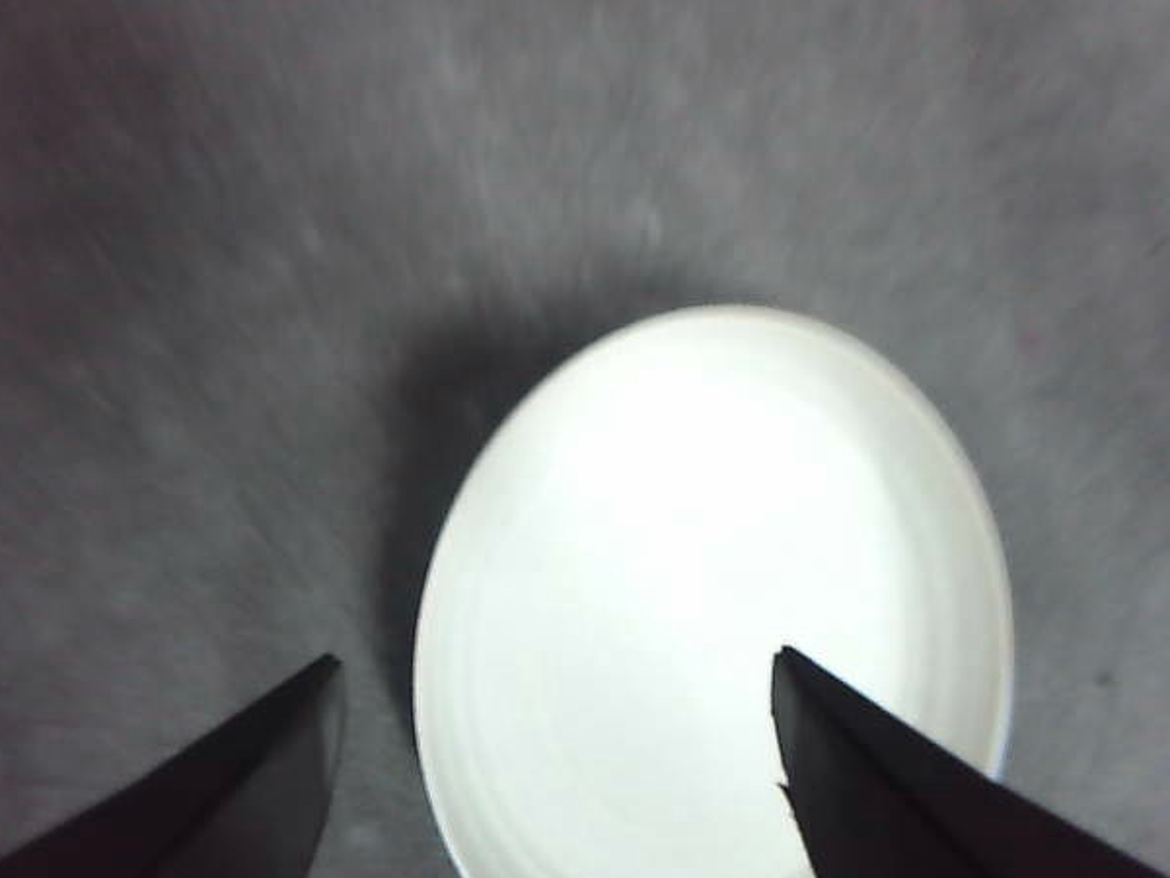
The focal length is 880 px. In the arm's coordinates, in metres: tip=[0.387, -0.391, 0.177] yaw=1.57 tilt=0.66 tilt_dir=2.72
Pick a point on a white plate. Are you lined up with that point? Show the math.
White plate: pixel (703, 621)
Where the gripper would land if lowered straight down: (430, 676)
Error right in the picture ≈ 0.091 m
Error up in the picture ≈ 0.016 m
Picture right, in the arm's axes = (cos(yaw), sin(yaw)) = (cos(1.57), sin(1.57)) = (0.001, 1.000)
Picture up, in the arm's axes = (-sin(yaw), cos(yaw)) = (-1.000, 0.001)
Move = error right × picture right + error up × picture up = 0.091 × (0.001, 1.000) + 0.016 × (-1.000, 0.001) = (-0.016, 0.091) m
Target = tip + move = (0.387, -0.391) + (-0.016, 0.091) = (0.371, -0.300) m
Distance to move = √((-0.016)² + 0.091²) = 0.092 m
Lined up (within 0.02 m)? 0.092 ≥ 0.02, so no
